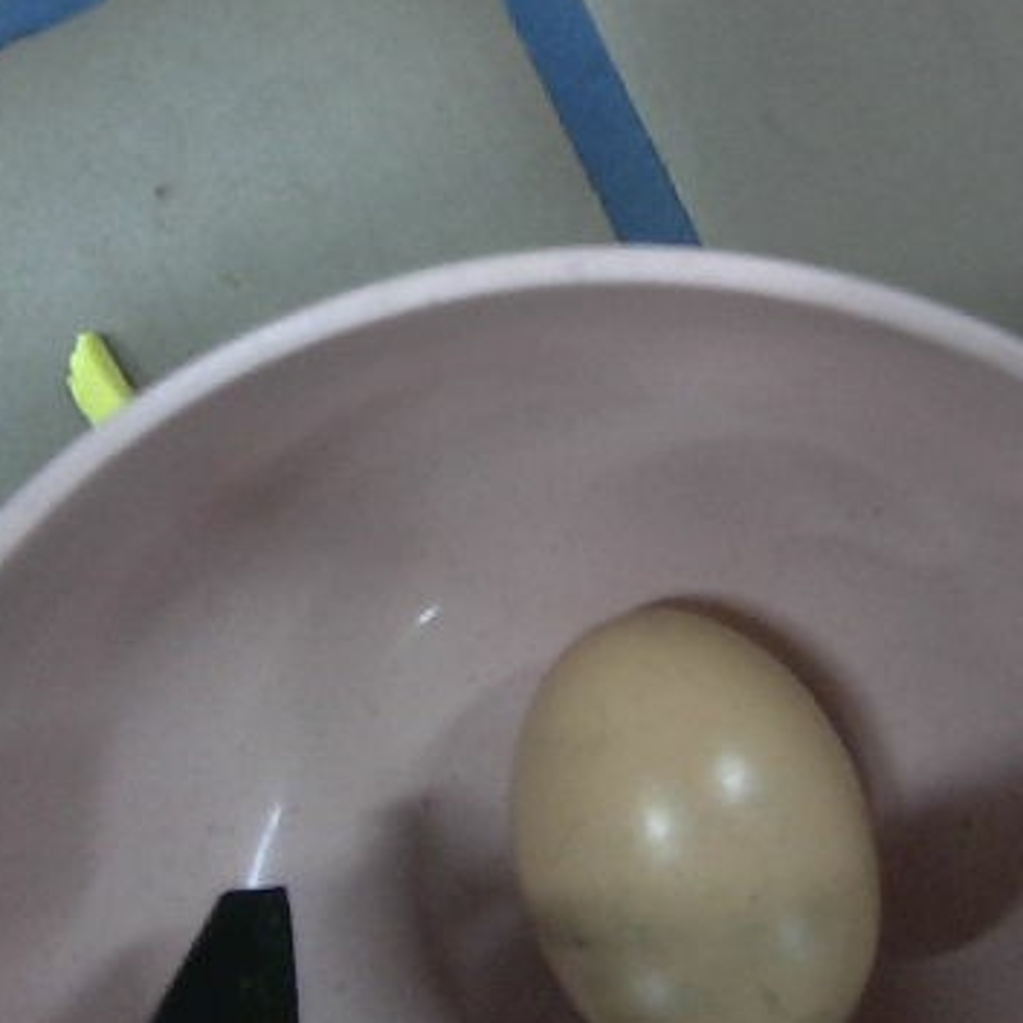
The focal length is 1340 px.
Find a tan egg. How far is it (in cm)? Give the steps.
Location: (694, 847)
Edges: (547, 967), (833, 731)
Span in pixels = √((833 − 547)² + (967 − 731)²) = 371 px
Real span ≈ 4.5 cm
Distance from the camera = focal length × real span / span in pixels = 1340 × 4.5 / 371 = 16.3 cm
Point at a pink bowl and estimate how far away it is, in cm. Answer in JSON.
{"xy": [175, 607], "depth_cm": 15.5}
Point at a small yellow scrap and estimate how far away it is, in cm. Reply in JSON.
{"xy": [91, 378], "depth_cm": 18.2}
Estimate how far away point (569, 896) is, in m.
0.16
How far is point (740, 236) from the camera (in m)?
0.18
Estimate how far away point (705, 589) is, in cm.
17.8
